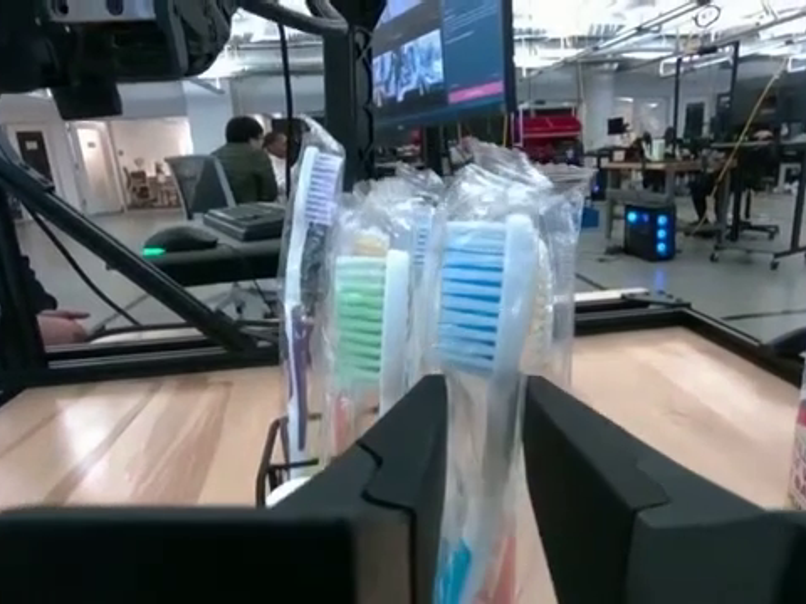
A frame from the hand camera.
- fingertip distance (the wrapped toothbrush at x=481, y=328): 1.5 cm
